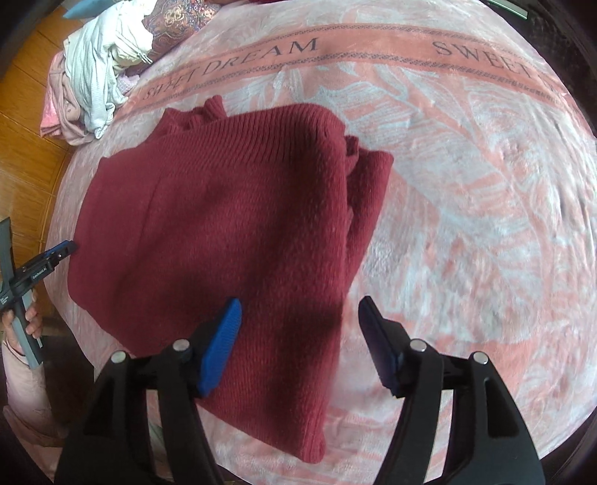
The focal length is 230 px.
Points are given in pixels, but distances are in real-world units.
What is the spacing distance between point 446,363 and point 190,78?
492mm

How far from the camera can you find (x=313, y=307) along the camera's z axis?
0.433ft

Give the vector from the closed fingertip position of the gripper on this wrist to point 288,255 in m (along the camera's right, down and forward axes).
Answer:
(-0.008, -0.030, 0.013)

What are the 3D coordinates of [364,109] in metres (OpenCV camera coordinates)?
(0.061, -0.130, 0.187)

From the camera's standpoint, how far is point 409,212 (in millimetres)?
158

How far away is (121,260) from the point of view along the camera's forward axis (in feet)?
0.67

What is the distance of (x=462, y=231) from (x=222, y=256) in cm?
18.3

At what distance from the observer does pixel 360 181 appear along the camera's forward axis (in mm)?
153

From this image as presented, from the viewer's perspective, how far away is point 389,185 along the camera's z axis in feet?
0.55

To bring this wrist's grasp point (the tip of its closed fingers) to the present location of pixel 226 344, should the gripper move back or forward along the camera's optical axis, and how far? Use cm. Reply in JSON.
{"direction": "back", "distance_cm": 3.5}

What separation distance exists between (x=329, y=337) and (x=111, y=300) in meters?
0.24

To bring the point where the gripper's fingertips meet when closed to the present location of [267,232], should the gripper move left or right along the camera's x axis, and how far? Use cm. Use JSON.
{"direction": "left", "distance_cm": 2.4}

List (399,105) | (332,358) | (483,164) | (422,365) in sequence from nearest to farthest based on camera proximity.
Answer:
(422,365) < (332,358) < (483,164) < (399,105)

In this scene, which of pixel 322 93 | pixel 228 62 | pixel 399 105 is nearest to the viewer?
pixel 399 105

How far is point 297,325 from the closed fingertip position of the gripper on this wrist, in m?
0.01

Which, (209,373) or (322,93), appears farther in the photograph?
(322,93)

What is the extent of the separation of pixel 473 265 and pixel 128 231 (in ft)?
1.11

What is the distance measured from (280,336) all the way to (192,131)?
0.759ft

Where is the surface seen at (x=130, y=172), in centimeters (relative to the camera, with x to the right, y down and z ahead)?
(-23.6, -10.1, 24.3)

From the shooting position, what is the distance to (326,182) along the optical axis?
0.471 feet

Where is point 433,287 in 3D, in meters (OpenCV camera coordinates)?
(0.095, 0.030, 0.143)

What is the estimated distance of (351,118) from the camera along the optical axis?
0.617ft

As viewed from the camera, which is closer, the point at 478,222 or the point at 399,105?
the point at 478,222

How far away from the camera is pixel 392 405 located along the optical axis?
0.426 feet

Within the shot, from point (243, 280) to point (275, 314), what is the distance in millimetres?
33

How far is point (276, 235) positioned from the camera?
15.3cm

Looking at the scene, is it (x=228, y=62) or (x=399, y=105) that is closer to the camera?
(x=399, y=105)
